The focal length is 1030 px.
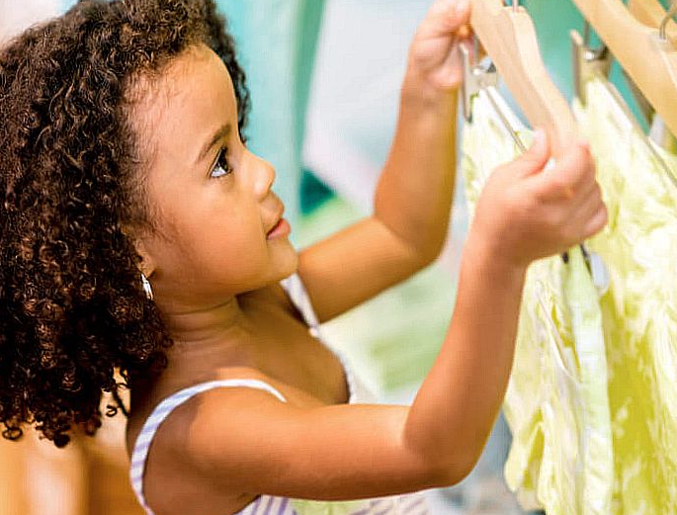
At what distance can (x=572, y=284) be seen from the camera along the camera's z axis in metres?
0.78

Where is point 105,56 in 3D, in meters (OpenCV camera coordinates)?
(-0.19, -0.16, 0.82)

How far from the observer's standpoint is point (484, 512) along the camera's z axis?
1.31m

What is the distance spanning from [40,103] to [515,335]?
16.2 inches

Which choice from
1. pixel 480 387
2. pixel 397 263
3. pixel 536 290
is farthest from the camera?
pixel 397 263

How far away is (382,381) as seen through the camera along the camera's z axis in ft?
4.71

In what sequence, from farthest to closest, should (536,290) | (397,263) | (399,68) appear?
(399,68) → (397,263) → (536,290)

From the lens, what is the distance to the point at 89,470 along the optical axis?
4.58 ft

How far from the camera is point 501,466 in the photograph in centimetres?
135

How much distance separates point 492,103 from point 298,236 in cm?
52

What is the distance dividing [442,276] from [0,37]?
25.9 inches

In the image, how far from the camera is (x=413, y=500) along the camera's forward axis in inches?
44.8

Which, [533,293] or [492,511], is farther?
[492,511]

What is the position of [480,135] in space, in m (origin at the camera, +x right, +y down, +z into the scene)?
(0.13, -0.11, 0.92)

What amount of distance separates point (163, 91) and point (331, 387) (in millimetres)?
372

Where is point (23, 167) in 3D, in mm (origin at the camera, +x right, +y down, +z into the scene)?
(-249, -71, 810)

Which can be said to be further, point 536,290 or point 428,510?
point 428,510

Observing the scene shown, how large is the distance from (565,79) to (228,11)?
430mm

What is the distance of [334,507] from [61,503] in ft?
1.82

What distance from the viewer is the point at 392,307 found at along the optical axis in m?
1.43

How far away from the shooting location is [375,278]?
3.69 ft

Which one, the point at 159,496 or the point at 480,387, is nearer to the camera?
the point at 480,387

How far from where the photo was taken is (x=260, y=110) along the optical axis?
1191mm
